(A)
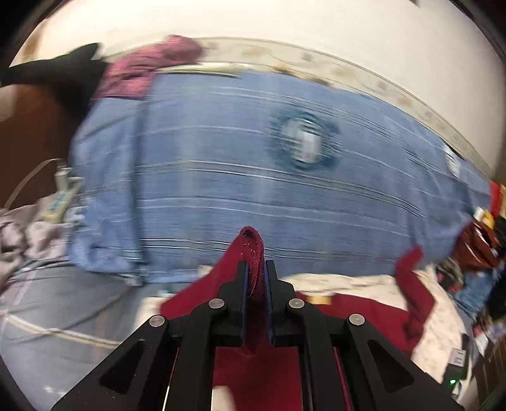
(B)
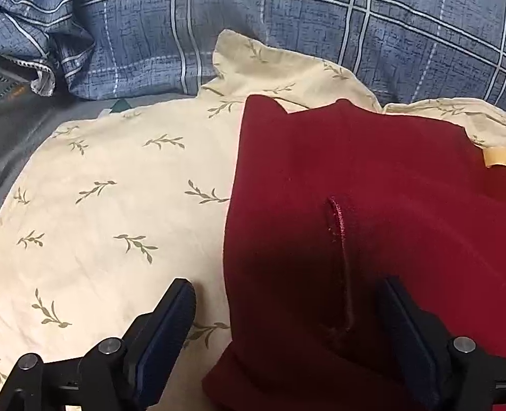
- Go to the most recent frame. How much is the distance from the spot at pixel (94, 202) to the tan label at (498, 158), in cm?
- They're about 25.8 centimeters apart.
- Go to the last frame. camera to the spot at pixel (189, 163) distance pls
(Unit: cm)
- It's about 16.4 centimeters away.
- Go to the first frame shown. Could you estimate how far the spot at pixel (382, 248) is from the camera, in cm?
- Its depth is about 41.8 centimeters.
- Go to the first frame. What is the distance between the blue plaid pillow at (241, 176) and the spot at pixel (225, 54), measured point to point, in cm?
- About 35.4 centimeters, straight-line.
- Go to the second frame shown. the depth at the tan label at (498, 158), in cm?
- 17.3 centimeters from the camera.
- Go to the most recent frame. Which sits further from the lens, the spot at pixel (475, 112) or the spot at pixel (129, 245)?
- The spot at pixel (475, 112) is further away.
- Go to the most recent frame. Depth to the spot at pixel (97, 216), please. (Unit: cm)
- The depth is 14.2 centimeters.
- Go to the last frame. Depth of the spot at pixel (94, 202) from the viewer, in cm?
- Close to 14.8 centimeters.
